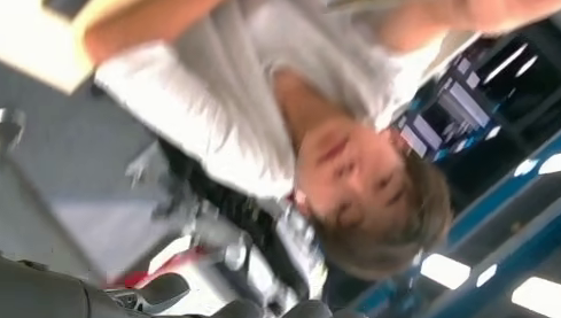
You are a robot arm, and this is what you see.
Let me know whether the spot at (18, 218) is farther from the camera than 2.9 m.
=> Nope
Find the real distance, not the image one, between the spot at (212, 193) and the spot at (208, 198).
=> 0.04 m
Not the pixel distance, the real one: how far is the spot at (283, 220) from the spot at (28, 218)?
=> 1.12 m
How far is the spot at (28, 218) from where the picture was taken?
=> 1.46 m
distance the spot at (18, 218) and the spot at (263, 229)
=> 1.03 m
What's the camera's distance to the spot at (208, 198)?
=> 2.11 m
